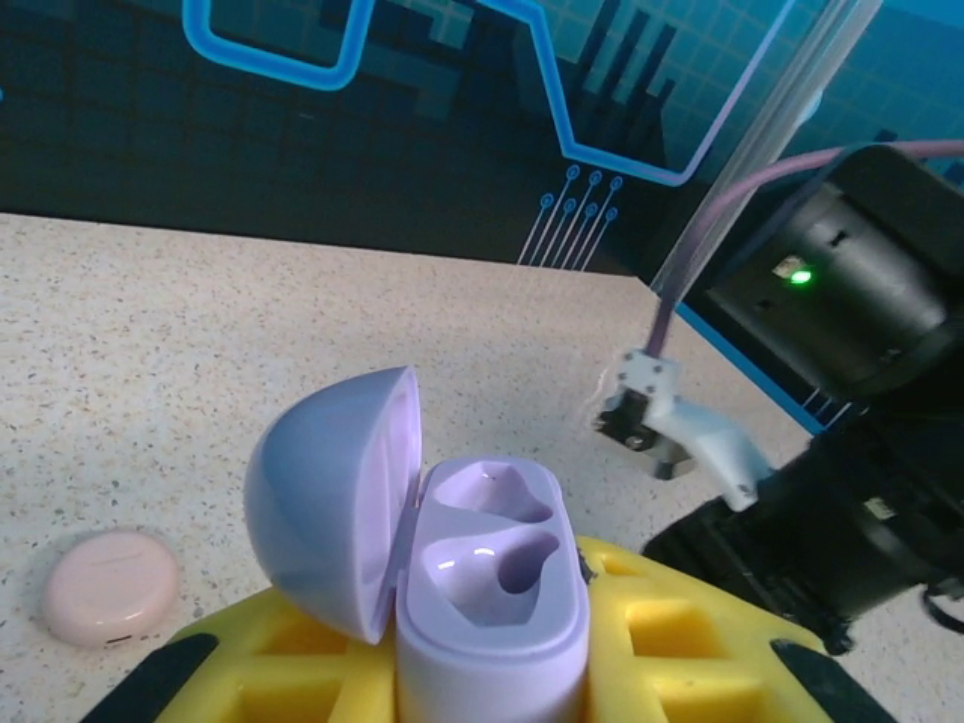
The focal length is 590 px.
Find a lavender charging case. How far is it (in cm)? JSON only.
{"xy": [488, 589], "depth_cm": 6.8}
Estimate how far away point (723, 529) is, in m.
0.209
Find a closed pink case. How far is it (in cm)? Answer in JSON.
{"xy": [110, 586], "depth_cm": 23.8}
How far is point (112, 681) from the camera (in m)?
0.230
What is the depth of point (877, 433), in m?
0.195
